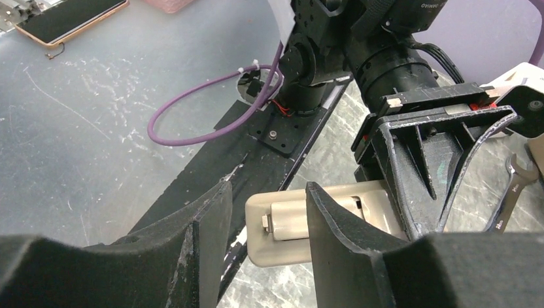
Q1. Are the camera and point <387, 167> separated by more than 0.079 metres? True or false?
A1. True.

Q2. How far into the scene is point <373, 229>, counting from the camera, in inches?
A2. 3.3 inches.

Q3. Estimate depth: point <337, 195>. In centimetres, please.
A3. 19.1 centimetres.

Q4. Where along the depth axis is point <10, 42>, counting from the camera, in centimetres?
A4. 45.0 centimetres.

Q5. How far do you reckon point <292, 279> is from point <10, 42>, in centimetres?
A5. 55.3 centimetres.

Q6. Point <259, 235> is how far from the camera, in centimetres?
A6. 18.3 centimetres.

